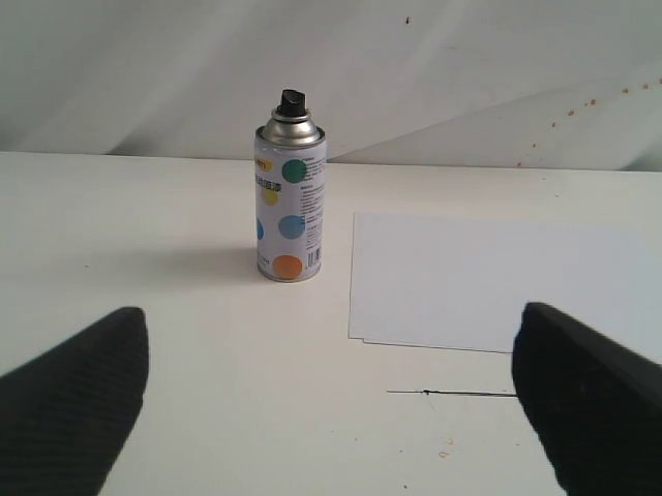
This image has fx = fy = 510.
Say the depth of the spray can. Report lengths in cm. If it isn't there, say 'missing'. -> 42.0 cm
Where in the image do you see the paper, and how far from the camera (in cm)? If it isn't there, say 'missing'. -> (497, 278), 47.9 cm
